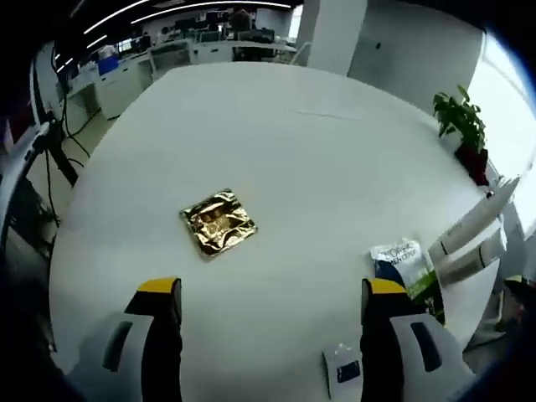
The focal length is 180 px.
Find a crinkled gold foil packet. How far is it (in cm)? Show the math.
Position in the image: (219, 222)
Edge pixels: (193, 236), (243, 209)
Apparent size = sqrt((243 - 193)^2 + (236 - 209)^2) = 57 px
Real size ≈ 5.9 cm
Depth = focal length * real size / apparent size = 180 * 5.9 / 57 = 18.6 cm
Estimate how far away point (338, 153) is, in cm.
27.0
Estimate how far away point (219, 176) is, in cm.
21.0
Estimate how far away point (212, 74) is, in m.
0.490
